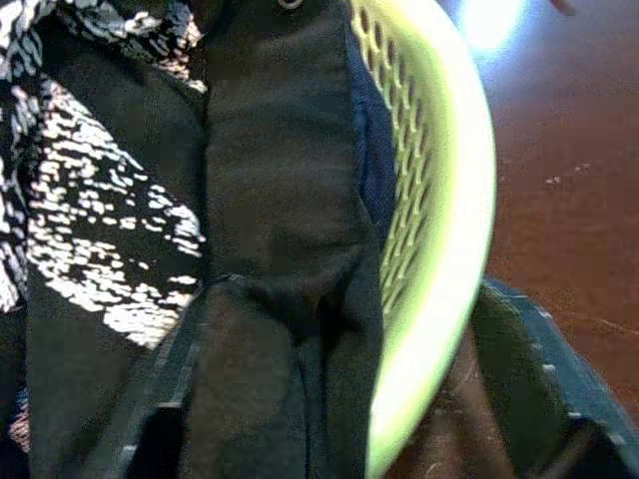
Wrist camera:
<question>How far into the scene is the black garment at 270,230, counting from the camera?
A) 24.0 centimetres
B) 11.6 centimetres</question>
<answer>B</answer>
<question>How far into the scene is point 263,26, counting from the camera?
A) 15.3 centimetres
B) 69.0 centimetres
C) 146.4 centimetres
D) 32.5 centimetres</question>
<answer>A</answer>
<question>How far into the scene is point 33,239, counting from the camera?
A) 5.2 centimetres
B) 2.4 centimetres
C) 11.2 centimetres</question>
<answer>C</answer>
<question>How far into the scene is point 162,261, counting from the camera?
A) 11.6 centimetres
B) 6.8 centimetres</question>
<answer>A</answer>
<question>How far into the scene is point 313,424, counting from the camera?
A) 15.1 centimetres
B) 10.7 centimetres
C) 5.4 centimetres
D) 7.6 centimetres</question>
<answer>D</answer>
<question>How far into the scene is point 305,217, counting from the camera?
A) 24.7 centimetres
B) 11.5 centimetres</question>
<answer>B</answer>
